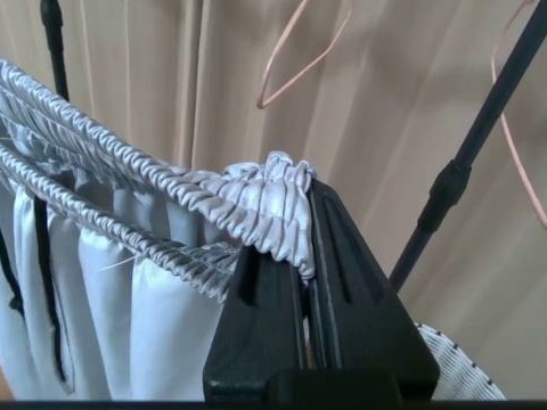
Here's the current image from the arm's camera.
(1) What's the z-distance of the point at (188, 52) from the camera? I need it in millimetres. Digits only.
Solution: 781
(2) What's the z-distance of the point at (263, 39) from the camera? I need it in millimetres. Digits only.
Solution: 702
(3) What's the z-distance of the point at (486, 213) from the camera? I need it in millimetres. Digits only.
Solution: 689
(4) What's the z-distance of the point at (517, 145) from the camera? I need it in millimetres. Digits only.
Solution: 617
(5) What's the z-distance of the point at (374, 33) from the camera? I need it in millimetres. Digits only.
Solution: 614
(6) What's the z-distance of the point at (484, 246) from the camera? I need it in millimetres. Digits only.
Solution: 726
(7) How far is the point at (188, 52) from the point at (484, 246)? I need it in millimetres. Digits only.
Solution: 718
